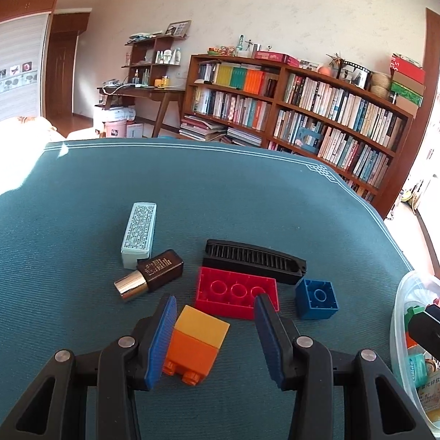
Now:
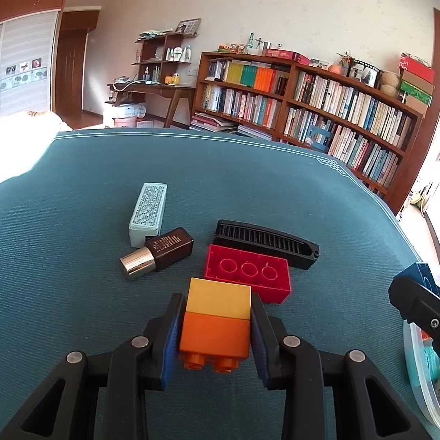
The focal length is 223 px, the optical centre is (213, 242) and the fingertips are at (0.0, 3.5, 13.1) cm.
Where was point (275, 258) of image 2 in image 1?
[264, 278]
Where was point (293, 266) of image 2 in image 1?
[280, 283]
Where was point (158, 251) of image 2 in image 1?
[149, 274]
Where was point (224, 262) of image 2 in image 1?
[214, 285]
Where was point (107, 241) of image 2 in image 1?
[100, 263]
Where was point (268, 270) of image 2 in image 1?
[257, 291]
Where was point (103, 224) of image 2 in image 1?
[96, 245]
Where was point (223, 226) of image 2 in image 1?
[211, 245]
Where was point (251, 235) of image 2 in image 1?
[240, 253]
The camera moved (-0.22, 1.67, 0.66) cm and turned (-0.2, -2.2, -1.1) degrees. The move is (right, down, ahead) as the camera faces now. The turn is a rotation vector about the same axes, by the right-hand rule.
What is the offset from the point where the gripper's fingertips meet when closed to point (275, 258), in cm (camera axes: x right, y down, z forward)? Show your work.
Same point in image 1: (264, 278)
Lens distortion: small
Without the rotation = (264, 278) rotated by (0.2, 2.2, 1.1) degrees = (272, 279)
Shift in y = 279 - 258 = 21 px
Pixels from centre = 279 - 242 = 37 px
Depth = (focal length × move down - pixels from centre × move ahead) / shift = (223 × 1.67 - 37 × 0.66) / 21 = (372.41 - 24.42) / 21 = 347.99 / 21 = 16.6 cm
Right of the camera ≈ 4.8 cm
Down from the camera ≈ 1.3 cm
From the fingertips = (right, down, depth) - fingertips = (4.8, 1.3, 16.6) - (0.0, 3.5, 13.1) = (4.8, -2.2, 3.5) cm
Between the fingers? no
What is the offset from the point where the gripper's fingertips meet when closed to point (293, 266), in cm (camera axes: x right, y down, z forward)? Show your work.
Same point in image 1: (280, 283)
Lens distortion: small
Without the rotation = (280, 283) rotated by (0.2, 2.2, 1.1) degrees = (289, 284)
Shift in y = 284 - 266 = 18 px
Pixels from centre = 284 - 242 = 42 px
Depth = (focal length × move down - pixels from centre × move ahead) / shift = (223 × 1.67 - 42 × 0.66) / 18 = (372.41 - 27.72) / 18 = 344.69 / 18 = 19.1 cm
Right of the camera ≈ 7.2 cm
Down from the camera ≈ 2.2 cm
From the fingertips = (right, down, depth) - fingertips = (7.2, 2.2, 19.1) - (0.0, 3.5, 13.1) = (7.2, -1.3, 6.0) cm
Between the fingers? no
